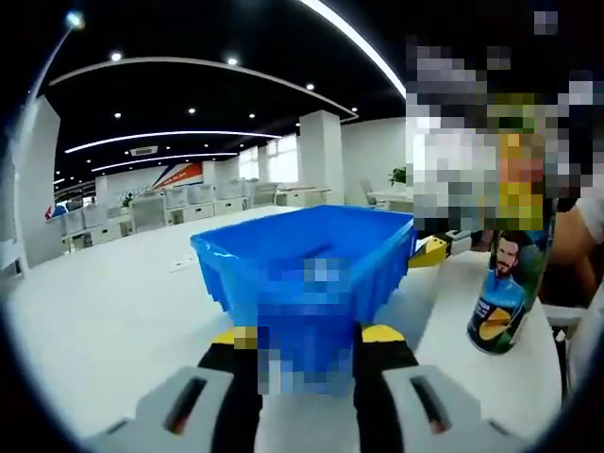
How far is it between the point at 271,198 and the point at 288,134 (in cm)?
350.5

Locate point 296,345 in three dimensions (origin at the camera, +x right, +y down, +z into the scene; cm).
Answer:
(-0.6, 6.0, 9.0)

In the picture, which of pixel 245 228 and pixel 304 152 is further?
pixel 304 152

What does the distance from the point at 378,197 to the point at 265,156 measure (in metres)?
4.869

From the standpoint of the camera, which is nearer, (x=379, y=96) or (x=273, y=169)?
(x=379, y=96)

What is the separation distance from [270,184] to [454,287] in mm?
2739

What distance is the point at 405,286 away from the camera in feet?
0.797

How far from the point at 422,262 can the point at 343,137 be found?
522.9 centimetres

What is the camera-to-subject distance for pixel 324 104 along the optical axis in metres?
3.906

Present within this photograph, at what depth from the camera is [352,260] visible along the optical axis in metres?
0.279

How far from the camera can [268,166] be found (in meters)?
6.029

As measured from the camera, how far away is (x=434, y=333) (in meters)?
0.147

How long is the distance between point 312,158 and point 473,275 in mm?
4471

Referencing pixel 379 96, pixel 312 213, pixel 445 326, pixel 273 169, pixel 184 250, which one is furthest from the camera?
pixel 273 169

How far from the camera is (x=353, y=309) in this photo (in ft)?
0.314

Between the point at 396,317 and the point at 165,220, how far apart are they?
88.28 inches

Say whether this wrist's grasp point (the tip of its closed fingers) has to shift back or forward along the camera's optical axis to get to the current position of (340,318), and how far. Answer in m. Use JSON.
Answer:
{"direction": "back", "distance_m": 0.035}

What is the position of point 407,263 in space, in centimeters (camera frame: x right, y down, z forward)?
(11.3, 3.9, 20.5)

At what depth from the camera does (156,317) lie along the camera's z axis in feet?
0.574

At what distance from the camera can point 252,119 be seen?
14.530ft

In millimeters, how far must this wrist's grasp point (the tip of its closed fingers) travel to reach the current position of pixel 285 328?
36

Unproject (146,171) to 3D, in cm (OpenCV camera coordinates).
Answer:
(-579.3, -209.4, 516.2)

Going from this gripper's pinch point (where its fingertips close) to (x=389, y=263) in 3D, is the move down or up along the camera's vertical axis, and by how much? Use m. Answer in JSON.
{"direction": "up", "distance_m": 0.025}

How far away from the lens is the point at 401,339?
0.076 meters

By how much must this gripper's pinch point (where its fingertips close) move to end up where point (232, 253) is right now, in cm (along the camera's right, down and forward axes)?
(-8.0, -2.5, 8.1)

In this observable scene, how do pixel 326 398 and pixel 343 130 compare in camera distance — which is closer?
pixel 326 398

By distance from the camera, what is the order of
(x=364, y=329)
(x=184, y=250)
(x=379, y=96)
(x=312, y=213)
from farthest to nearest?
(x=379, y=96), (x=184, y=250), (x=312, y=213), (x=364, y=329)
